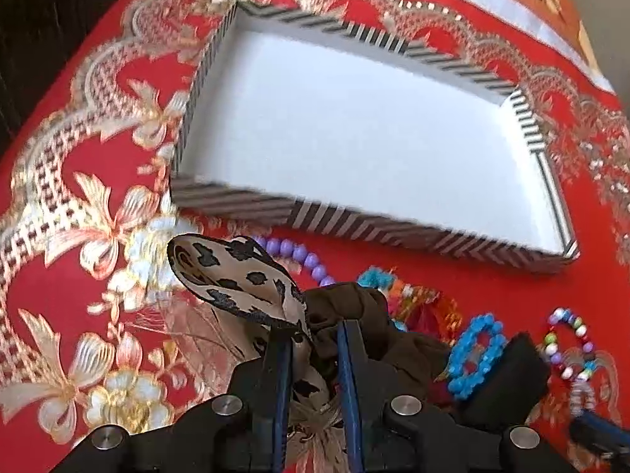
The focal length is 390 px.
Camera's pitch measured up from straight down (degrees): 32
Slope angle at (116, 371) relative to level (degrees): 0
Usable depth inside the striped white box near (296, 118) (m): 0.037
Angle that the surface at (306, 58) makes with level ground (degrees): 2
